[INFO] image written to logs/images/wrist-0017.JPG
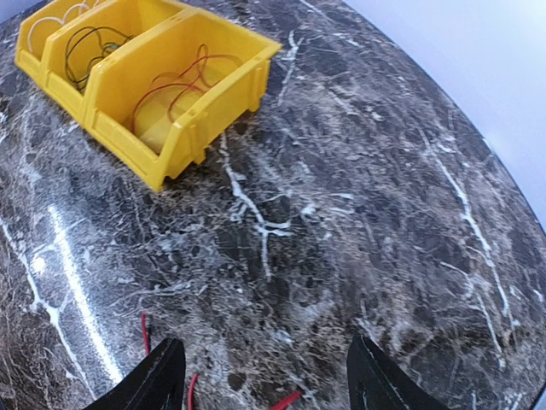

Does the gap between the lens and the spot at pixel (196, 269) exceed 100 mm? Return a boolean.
True

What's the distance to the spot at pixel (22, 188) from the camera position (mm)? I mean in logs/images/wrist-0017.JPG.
253

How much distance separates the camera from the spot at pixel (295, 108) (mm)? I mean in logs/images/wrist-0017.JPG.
330

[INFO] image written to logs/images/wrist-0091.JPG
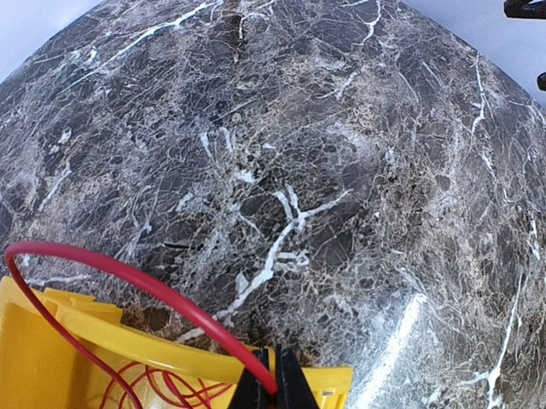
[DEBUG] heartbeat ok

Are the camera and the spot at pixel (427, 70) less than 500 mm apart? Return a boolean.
True

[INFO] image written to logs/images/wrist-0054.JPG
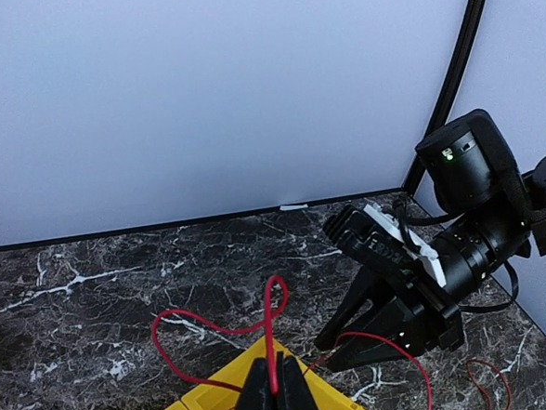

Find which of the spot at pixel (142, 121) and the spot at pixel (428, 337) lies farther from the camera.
spot at pixel (142, 121)

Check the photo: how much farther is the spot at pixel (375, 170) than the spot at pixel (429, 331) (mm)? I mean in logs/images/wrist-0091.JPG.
43

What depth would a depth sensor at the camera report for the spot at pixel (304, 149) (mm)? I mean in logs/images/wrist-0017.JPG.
308

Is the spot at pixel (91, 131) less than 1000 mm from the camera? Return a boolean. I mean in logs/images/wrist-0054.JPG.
True

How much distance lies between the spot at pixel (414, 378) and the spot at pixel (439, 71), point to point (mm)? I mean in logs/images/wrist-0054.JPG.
652

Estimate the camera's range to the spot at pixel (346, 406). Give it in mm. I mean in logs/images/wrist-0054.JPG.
268

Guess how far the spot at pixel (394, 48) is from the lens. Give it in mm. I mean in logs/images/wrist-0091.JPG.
285

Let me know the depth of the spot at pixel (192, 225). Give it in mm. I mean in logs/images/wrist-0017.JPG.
261

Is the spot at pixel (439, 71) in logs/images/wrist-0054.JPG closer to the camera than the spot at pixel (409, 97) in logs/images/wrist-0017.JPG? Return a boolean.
False

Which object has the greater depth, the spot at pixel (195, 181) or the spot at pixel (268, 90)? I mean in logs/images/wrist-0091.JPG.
spot at pixel (268, 90)

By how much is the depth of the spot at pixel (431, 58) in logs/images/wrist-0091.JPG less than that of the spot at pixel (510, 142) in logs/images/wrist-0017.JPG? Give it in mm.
56

